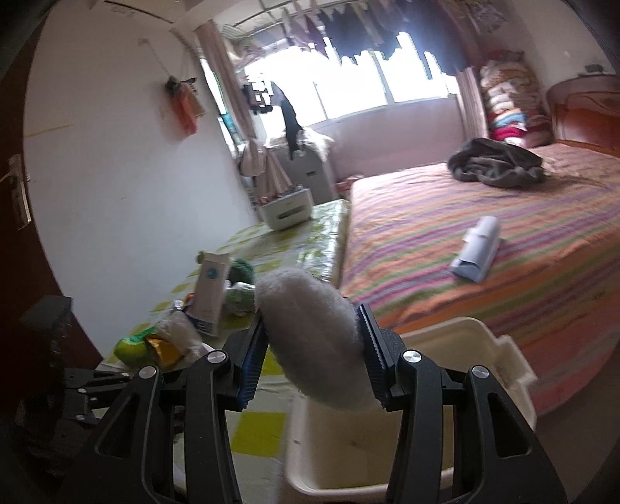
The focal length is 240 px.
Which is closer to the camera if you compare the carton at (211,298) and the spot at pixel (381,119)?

carton at (211,298)

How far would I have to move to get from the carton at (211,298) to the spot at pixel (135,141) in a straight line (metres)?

0.973

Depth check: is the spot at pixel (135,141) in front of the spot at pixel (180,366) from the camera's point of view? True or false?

False.

